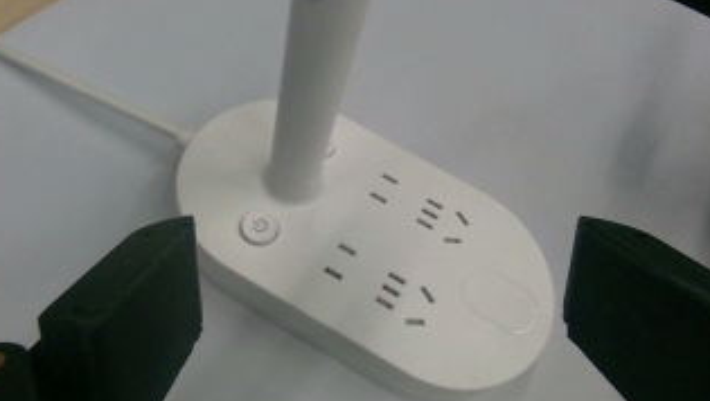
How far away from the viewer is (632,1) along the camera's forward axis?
1.389 feet

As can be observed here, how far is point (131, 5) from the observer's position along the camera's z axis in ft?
0.98

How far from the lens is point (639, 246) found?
85 mm

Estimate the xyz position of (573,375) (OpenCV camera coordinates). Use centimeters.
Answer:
(10.5, 8.4, 23.6)

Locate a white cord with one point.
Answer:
[30,61]

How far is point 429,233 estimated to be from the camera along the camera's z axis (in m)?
0.22

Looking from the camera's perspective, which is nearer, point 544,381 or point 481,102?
point 544,381

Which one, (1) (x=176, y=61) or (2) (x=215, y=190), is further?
(1) (x=176, y=61)

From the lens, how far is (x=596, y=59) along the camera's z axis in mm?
370

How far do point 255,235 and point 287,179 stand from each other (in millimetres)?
27

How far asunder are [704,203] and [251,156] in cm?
28.6

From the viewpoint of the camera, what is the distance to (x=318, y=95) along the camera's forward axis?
0.16 metres

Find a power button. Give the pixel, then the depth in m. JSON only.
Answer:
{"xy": [260, 226], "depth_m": 0.203}

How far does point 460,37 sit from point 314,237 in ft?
0.70

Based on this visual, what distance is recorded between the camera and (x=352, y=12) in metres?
0.14

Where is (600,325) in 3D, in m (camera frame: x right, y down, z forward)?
(0.045, 0.023, 0.090)

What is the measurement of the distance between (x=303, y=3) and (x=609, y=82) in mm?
302

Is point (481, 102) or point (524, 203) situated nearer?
point (524, 203)

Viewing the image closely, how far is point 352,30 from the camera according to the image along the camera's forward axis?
14.1 cm
